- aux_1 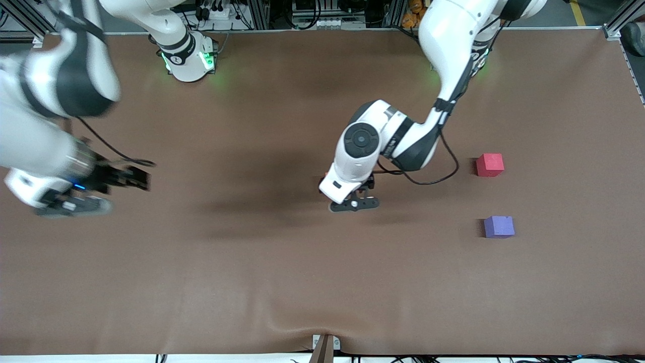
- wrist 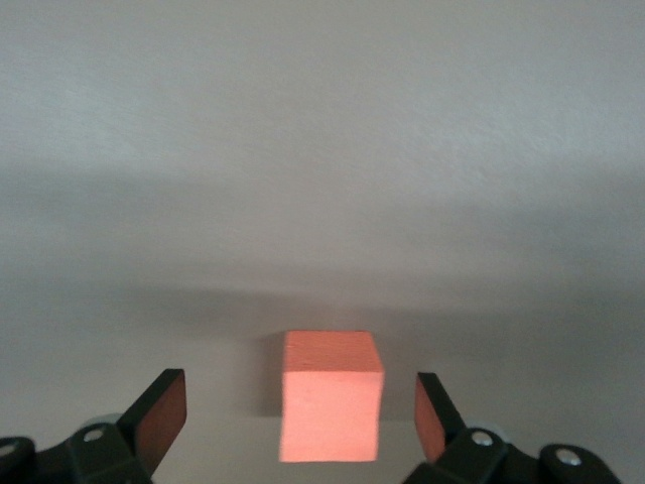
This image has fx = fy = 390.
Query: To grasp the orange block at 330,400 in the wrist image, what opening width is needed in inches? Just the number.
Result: 2.4
